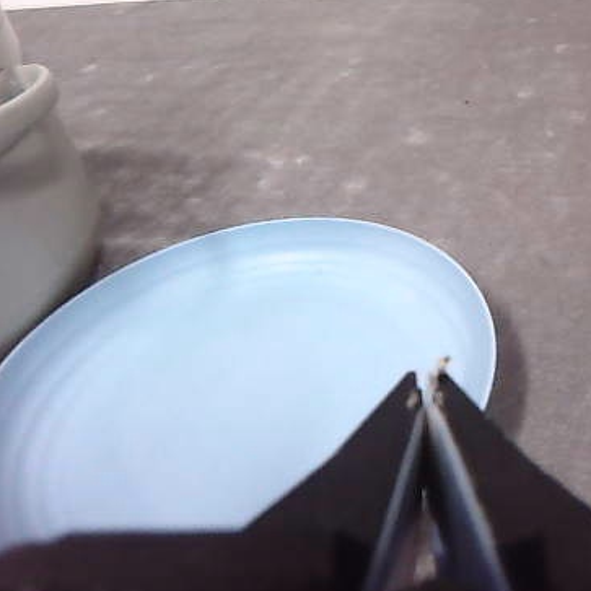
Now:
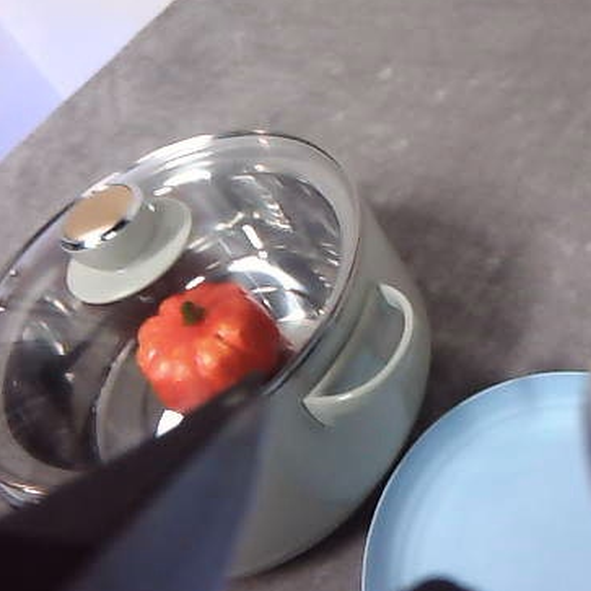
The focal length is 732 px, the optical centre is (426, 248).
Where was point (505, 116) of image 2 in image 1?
[217, 85]
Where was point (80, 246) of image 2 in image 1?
out of view
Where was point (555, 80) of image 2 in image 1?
[271, 60]
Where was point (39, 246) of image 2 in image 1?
out of view
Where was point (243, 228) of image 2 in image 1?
out of view
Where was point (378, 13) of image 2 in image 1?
[89, 33]
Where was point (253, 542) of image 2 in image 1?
out of view
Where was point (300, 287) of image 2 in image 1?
out of view
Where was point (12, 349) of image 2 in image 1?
out of view
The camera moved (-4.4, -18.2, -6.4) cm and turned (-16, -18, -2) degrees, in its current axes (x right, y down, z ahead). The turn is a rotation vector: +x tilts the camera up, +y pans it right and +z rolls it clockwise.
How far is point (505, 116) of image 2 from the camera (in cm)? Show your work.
Same point in image 1: (217, 85)
Lens distortion: small
With the camera's turn undone = (217, 85) rotated by (16, 18, 2) degrees = (454, -144)
Disparity in y = -144 − 116 = -260 px
Pixels from centre = -144 − 248 = -392 px
Depth = (focal length × move down − pixels from centre × move ahead) / disparity = (732 × (-18.2) − (-392) × (-6.4)) / (-260) = (-13322.4 − 2508.8) / (-260) = -15831.2 / (-260) = 60.9 cm
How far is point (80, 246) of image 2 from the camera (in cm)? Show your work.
Same point in image 1: out of view, so can't triangulate
Depth by eye ≈ 35.0 cm
